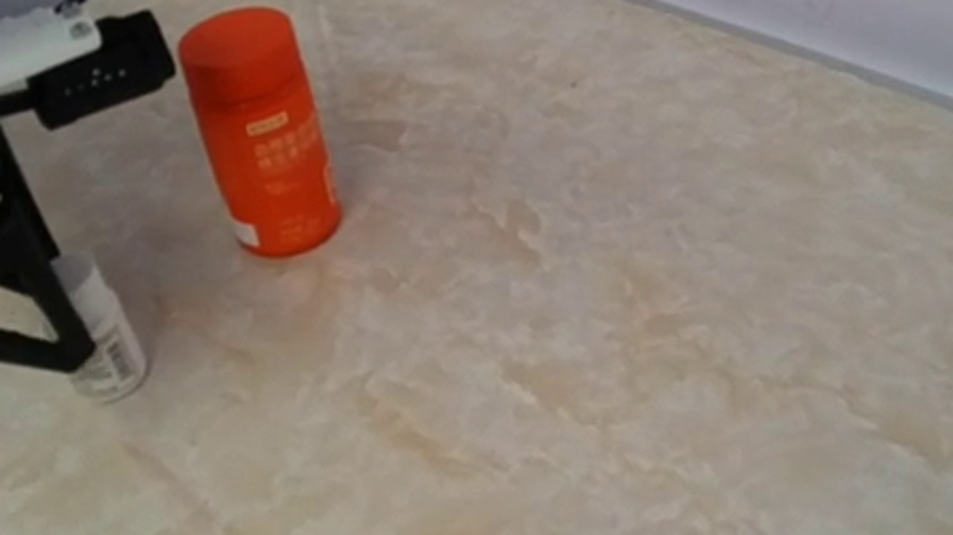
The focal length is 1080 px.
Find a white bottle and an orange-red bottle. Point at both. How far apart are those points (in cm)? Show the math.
White bottle: pixel (109, 376), depth ≈ 43.4 cm
Orange-red bottle: pixel (243, 58), depth ≈ 44.2 cm
Gap across the image ≈ 14.4 cm
Depth gap = 44.2 - 43.4 = 0.8 cm
Total distance = √(gap across the image² + depth gap²) = √(14.4² + 0.8²) = 14.4 cm
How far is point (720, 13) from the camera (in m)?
0.68
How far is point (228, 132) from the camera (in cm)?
45.9
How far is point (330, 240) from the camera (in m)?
0.51
